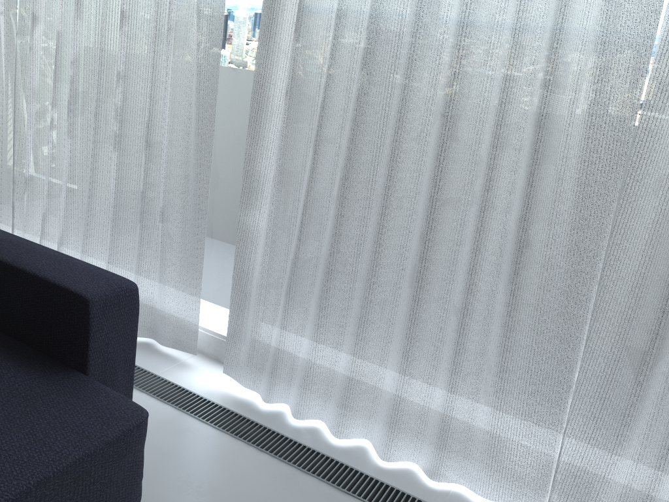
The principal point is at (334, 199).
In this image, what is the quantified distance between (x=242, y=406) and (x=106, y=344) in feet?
2.01

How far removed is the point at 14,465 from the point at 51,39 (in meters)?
1.81

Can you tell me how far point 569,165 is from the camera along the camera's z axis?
1.47 meters

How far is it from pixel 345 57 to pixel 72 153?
1.30 metres

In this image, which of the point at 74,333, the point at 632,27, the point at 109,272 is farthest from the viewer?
the point at 109,272

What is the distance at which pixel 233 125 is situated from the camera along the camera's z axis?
6.95 ft

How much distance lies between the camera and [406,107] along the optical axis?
1.62 m

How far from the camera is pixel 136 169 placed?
226cm

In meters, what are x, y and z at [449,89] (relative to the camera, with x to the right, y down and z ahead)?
(0.30, -0.29, 1.52)

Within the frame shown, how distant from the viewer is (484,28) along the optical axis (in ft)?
4.97

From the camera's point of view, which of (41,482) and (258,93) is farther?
(258,93)

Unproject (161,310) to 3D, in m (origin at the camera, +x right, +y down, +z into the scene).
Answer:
(-0.67, 0.43, 2.22)

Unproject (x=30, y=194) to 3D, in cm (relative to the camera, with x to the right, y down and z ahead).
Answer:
(-132, -2, 251)

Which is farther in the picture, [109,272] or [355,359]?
[355,359]

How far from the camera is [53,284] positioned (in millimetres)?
1513

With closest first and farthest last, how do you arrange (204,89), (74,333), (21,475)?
(21,475) < (74,333) < (204,89)

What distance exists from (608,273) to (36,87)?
2.25 metres

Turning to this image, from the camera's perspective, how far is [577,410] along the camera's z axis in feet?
4.94

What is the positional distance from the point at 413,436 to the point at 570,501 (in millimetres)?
452

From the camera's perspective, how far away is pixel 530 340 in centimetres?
155

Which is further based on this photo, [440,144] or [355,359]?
[355,359]

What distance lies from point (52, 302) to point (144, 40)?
1.08 meters

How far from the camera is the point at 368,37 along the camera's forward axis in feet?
5.31
